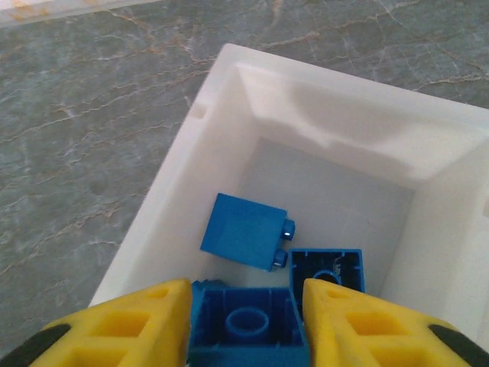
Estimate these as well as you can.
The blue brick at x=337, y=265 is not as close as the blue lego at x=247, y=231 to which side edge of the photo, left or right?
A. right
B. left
B
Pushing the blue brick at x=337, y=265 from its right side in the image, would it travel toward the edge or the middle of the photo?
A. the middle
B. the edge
A
